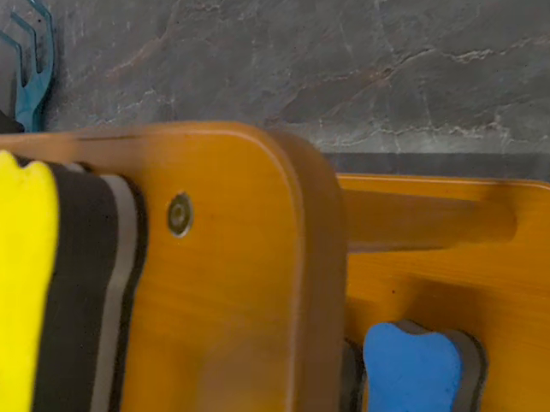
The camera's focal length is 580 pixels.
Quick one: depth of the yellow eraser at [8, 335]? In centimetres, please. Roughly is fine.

11 cm

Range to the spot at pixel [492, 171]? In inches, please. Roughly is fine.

8 in

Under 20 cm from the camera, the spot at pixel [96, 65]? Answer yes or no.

no

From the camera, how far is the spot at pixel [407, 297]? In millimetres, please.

221 mm

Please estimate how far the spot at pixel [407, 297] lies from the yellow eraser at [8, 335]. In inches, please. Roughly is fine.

6 in

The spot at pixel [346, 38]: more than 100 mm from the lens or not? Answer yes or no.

yes

